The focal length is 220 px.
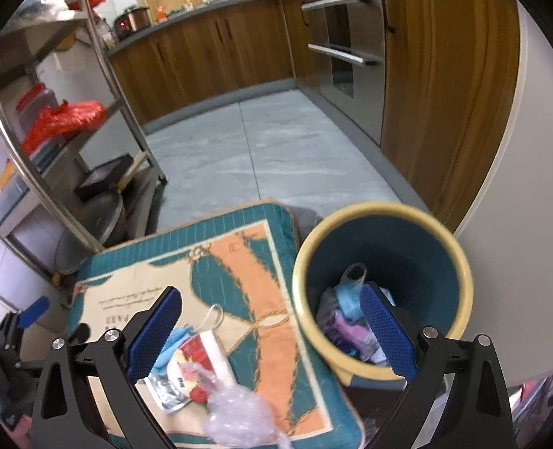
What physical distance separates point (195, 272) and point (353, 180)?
1.992ft

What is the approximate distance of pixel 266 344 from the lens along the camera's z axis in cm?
25.3

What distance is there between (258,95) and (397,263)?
4.869 ft

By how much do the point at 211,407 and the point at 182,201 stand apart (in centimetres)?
77.7

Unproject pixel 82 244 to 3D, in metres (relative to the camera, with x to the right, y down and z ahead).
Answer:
(-0.441, 0.046, 0.366)

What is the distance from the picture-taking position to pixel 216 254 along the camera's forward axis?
35.4 centimetres

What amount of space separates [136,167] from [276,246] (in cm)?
64.3

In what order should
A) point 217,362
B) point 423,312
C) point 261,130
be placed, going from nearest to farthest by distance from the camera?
point 217,362 < point 423,312 < point 261,130

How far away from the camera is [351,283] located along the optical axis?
0.41 meters

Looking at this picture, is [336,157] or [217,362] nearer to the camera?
[217,362]

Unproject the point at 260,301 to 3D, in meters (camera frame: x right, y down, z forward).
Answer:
(-0.021, 0.104, 0.292)

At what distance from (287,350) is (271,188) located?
60.6 cm

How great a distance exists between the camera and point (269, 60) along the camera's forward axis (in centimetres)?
121.5

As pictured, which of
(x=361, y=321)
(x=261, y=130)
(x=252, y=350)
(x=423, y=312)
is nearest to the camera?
(x=252, y=350)

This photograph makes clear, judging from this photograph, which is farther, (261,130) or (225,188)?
(261,130)

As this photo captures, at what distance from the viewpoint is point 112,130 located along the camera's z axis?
98.3cm

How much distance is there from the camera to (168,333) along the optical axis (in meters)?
0.09

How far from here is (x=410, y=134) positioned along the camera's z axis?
47.4 centimetres

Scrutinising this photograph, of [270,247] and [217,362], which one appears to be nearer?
[217,362]

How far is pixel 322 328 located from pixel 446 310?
23.4 centimetres

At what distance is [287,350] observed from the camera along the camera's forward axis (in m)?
0.24

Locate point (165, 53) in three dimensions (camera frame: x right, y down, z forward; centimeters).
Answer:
(-71.4, -111.4, 99.9)

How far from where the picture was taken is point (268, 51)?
3.826 feet
